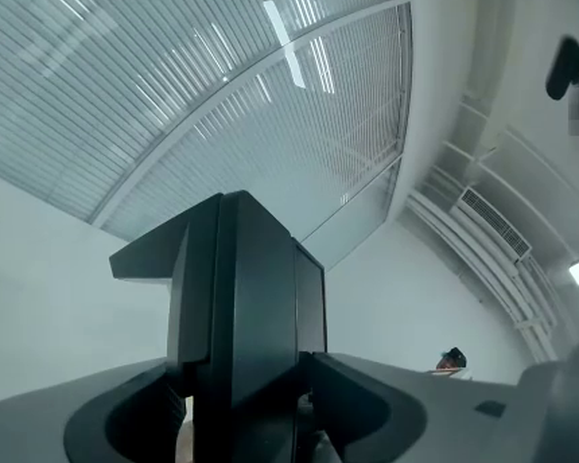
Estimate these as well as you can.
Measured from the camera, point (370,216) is 7 feet away.
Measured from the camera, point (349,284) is 8 feet away.
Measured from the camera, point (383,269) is 8 feet away.
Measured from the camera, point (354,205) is 6 feet away.
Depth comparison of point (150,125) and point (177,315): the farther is point (150,125).
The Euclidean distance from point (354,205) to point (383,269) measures 4 feet.
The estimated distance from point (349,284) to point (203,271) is 8 feet.
